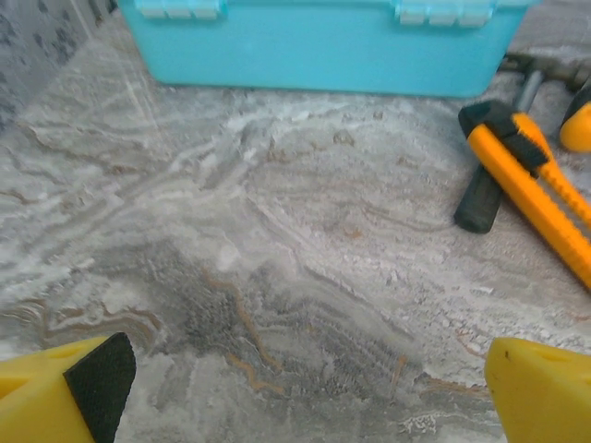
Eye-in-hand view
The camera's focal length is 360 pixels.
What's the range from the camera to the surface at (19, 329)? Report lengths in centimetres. 16.6 centimetres.
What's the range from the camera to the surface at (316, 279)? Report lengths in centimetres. 17.6 centimetres.
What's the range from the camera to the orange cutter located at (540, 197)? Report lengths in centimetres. 17.4 centimetres.
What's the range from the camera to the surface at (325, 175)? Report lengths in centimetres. 21.6 centimetres.
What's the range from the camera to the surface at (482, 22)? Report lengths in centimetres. 19.9 centimetres.
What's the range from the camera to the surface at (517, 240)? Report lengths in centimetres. 18.5 centimetres.
